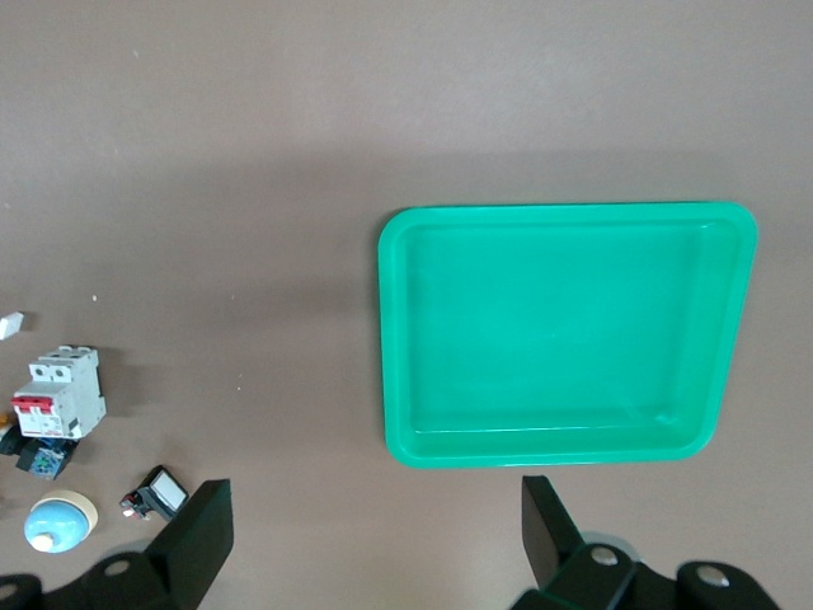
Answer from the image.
Q1. Is the width of the tray at (554, 333) above 600 mm?
A1. No.

Q2. What's the depth to the tray at (554, 333) in millimeters?
A2. 479 mm.

